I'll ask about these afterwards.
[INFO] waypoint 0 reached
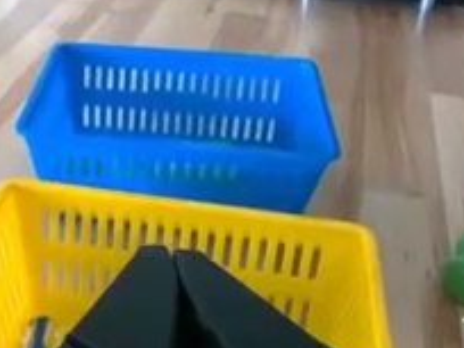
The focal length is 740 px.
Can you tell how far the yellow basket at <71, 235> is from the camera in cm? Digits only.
31.5
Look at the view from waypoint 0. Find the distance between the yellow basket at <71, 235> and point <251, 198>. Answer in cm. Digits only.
9.7
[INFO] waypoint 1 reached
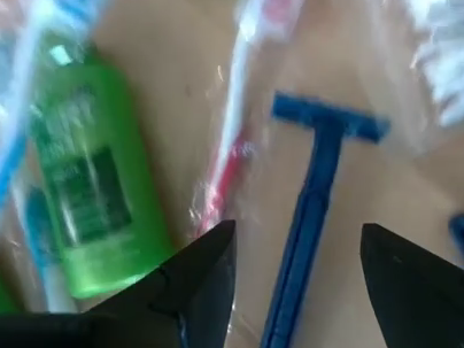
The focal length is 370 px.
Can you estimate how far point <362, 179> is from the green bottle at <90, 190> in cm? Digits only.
9.5
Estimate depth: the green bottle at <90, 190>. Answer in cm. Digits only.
13.0
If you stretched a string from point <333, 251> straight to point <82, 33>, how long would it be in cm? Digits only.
11.9
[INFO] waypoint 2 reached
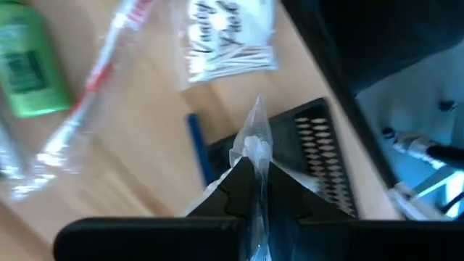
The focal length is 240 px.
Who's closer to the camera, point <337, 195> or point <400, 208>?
point <337, 195>
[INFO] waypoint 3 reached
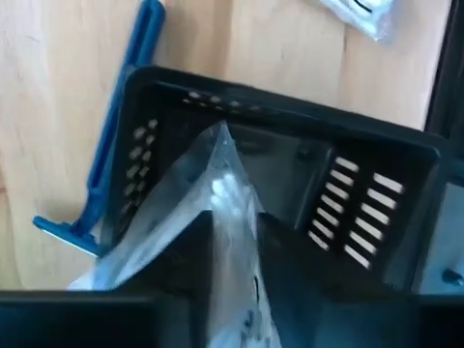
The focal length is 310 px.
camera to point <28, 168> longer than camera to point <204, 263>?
yep
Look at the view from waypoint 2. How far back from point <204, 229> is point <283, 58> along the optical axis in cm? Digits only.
21.4
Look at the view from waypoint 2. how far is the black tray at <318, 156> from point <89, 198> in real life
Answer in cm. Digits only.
23.1
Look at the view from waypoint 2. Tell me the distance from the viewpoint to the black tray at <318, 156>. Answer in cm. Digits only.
24.3
